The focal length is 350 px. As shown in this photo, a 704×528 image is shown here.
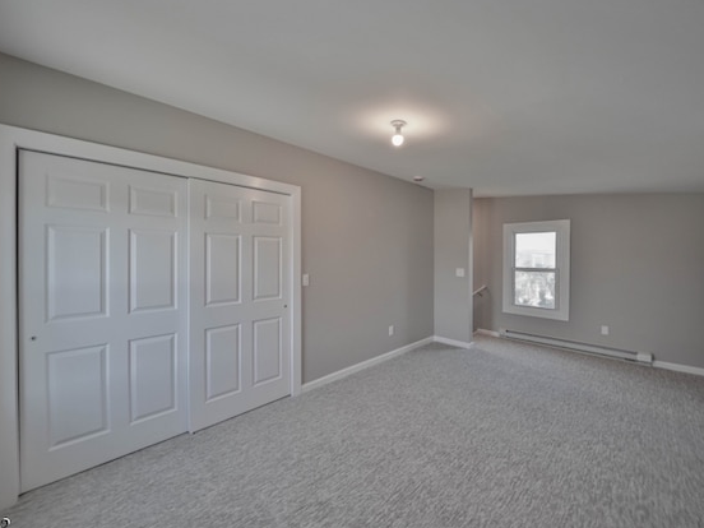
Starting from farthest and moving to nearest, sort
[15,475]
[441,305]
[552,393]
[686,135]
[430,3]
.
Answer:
1. [441,305]
2. [552,393]
3. [686,135]
4. [15,475]
5. [430,3]

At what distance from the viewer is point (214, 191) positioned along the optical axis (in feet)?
9.19

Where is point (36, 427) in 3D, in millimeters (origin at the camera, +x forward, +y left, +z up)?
(2018, 1859, -965)

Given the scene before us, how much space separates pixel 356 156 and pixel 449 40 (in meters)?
2.10

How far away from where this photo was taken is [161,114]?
8.20 feet

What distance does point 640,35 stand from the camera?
1.47 m

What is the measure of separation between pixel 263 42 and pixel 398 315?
149 inches

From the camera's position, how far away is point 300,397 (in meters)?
3.42

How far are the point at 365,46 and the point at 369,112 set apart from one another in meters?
0.79

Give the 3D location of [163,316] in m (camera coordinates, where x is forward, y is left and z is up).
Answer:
(2.55, 1.39, -0.39)

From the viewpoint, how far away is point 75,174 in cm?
214

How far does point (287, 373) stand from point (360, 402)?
0.76 m

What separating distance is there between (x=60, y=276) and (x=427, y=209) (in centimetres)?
448

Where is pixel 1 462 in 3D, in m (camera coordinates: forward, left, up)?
(1.88, 1.93, -1.09)

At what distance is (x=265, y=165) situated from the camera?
3.16m

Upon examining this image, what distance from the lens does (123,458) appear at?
236 cm

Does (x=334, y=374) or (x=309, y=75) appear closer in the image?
(x=309, y=75)

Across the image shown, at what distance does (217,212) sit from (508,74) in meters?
2.24

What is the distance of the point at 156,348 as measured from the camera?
251cm

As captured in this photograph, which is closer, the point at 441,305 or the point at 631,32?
the point at 631,32

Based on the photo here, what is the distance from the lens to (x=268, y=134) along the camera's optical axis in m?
3.08

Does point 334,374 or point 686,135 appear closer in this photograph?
point 686,135

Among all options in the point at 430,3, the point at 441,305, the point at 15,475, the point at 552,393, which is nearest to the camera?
the point at 430,3
